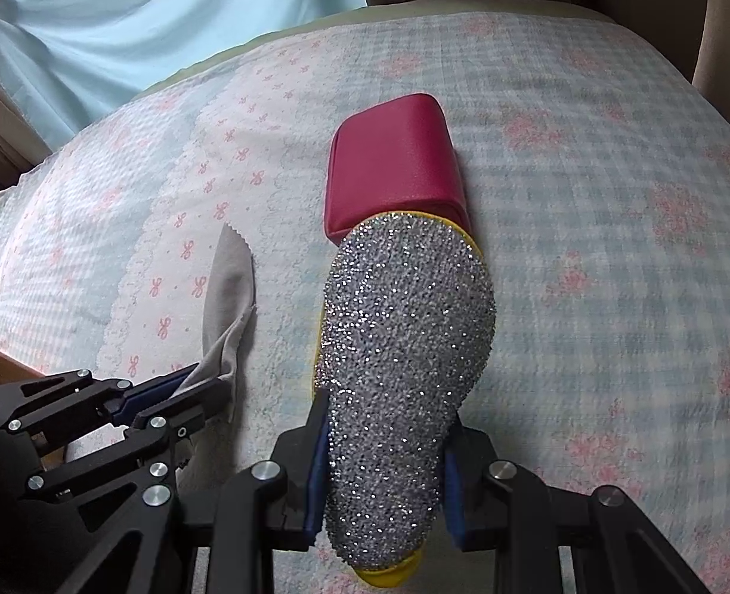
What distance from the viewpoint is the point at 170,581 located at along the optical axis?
4.8 cm

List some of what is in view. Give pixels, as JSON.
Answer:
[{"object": "light blue curtain", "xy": [152, 1]}]

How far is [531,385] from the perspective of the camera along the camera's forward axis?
142mm

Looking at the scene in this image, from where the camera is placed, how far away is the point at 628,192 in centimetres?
16.9

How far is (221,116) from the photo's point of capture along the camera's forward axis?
0.341 meters

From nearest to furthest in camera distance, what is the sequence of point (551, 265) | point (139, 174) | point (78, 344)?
point (551, 265) → point (78, 344) → point (139, 174)

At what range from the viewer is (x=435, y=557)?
119mm

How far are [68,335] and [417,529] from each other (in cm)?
34.1

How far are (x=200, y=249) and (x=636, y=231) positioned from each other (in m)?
0.280

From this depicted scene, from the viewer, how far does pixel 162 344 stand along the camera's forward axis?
0.215m

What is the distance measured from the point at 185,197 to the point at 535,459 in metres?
0.314

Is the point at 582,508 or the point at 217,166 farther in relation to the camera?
the point at 217,166

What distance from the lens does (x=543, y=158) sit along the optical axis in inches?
7.78

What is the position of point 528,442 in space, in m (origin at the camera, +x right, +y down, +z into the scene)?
(0.066, 0.059, 0.131)

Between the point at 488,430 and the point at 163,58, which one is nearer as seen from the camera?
the point at 488,430

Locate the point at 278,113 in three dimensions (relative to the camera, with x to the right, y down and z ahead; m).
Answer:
(-0.081, -0.169, 0.303)

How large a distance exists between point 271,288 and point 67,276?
29.0 cm

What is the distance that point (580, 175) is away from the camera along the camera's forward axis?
184 mm
